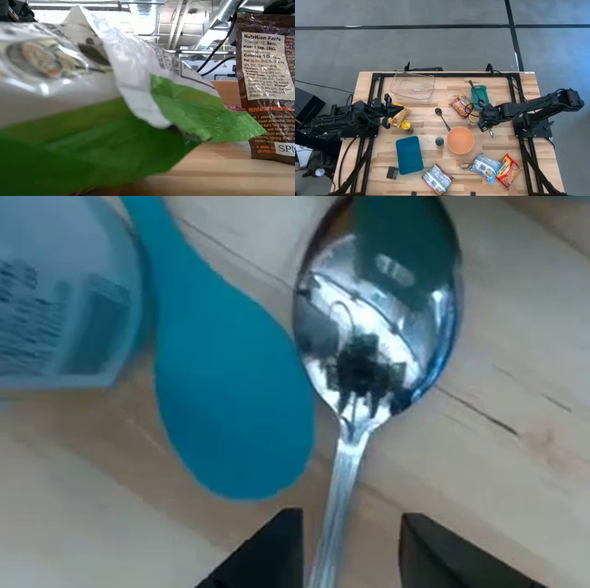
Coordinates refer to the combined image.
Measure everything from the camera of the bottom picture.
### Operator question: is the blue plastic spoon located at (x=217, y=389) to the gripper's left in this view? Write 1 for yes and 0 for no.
1

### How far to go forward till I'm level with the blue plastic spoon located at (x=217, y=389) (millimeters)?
35 millimeters

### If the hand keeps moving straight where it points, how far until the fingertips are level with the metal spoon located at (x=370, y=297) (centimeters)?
3.8 centimeters

